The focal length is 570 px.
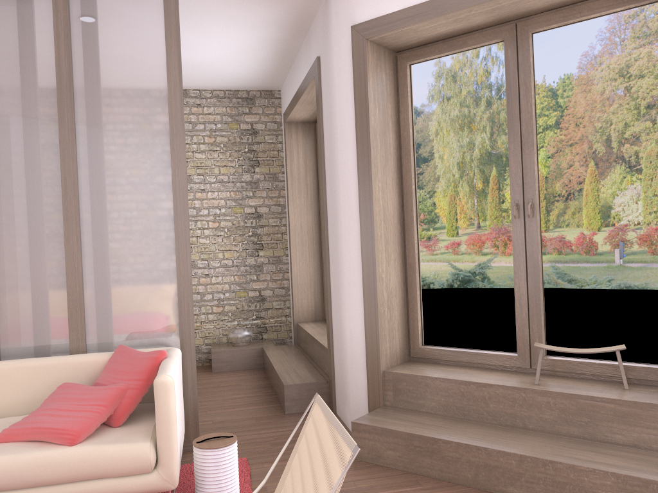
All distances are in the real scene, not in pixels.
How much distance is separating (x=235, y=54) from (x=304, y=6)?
1.28 m

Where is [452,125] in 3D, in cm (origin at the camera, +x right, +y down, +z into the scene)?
(86, -84, 395)

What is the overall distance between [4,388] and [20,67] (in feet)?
6.73

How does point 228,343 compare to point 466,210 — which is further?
point 228,343

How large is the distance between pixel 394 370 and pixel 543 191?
154 cm

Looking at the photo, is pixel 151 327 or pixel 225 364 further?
pixel 225 364

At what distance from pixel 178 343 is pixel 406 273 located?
1.69 m

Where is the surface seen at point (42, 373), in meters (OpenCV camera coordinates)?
(-1.74, 0.77, 3.47)

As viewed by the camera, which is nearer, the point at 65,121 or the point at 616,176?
the point at 616,176

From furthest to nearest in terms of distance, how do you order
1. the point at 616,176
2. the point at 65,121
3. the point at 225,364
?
the point at 225,364 > the point at 65,121 > the point at 616,176

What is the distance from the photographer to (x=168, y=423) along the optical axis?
9.37 feet

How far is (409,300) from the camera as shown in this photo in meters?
4.18

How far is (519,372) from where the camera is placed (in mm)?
3701

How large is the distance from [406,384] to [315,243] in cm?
294

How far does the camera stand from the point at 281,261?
22.6ft

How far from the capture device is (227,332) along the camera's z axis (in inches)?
266

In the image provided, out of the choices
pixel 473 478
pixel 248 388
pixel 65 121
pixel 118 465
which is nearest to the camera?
pixel 118 465

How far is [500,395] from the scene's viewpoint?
11.2 ft

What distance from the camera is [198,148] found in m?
6.67

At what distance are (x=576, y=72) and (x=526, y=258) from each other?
118 centimetres

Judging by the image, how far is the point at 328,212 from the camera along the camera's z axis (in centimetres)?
456

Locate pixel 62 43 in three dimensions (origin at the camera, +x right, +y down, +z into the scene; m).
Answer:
(-1.74, -1.32, 3.72)

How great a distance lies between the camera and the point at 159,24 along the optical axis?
386cm
